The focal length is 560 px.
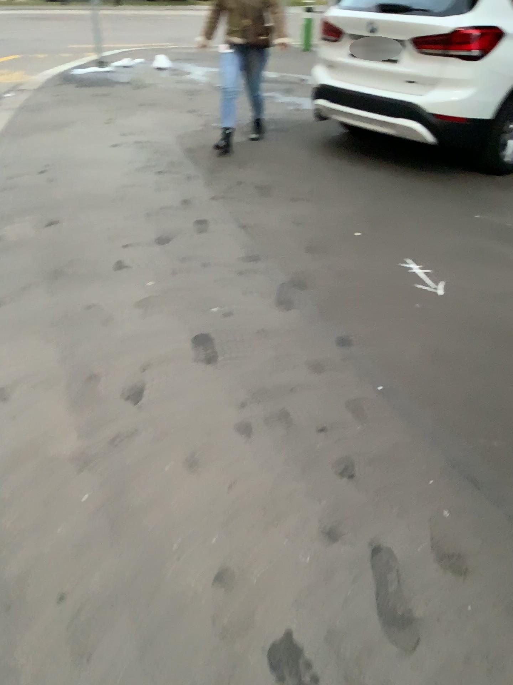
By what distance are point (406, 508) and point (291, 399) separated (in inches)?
23.9

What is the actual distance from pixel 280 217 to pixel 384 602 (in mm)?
2678

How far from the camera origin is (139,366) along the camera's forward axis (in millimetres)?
2281

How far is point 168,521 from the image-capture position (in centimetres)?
164

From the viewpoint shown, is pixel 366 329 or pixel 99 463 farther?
pixel 366 329

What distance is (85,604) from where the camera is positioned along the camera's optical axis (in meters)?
1.43

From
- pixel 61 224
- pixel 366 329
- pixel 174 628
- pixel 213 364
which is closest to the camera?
pixel 174 628

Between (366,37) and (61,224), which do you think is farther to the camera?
(366,37)

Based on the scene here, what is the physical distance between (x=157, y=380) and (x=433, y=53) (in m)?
3.33

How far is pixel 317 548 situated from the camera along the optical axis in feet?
5.12

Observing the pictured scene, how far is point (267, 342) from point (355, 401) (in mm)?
509

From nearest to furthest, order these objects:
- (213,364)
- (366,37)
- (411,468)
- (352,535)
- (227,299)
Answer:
(352,535) → (411,468) → (213,364) → (227,299) → (366,37)

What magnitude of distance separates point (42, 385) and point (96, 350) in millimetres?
275

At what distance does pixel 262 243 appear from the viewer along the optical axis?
10.8 feet

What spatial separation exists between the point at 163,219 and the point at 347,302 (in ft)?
4.71

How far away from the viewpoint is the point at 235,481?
177cm

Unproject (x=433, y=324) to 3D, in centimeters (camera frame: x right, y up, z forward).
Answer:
(81, 5, 258)

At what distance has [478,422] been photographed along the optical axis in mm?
1994

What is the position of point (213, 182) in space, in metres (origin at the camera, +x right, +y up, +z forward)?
(-0.31, 1.14, 4.21)

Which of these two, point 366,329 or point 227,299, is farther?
point 227,299

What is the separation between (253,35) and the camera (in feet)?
15.2

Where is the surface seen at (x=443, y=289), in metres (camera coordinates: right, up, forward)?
(0.96, 0.24, 2.88)

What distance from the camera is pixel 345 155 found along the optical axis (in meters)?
4.99
